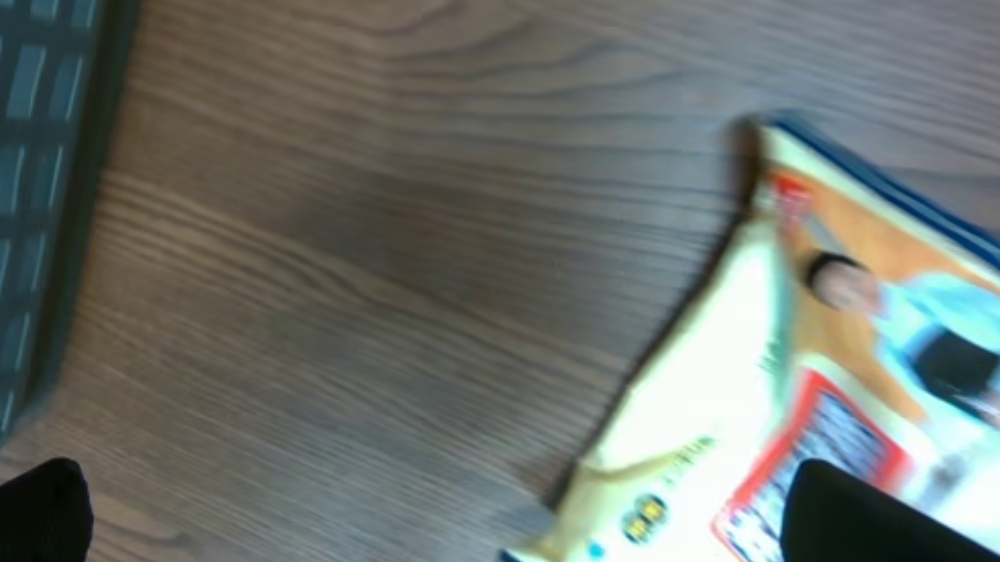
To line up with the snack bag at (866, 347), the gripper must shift right.
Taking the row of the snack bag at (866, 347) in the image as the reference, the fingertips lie below it.
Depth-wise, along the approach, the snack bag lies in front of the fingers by 10.3 centimeters.
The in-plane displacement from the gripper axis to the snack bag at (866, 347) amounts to 13.9 centimeters to the right and 4.2 centimeters down.
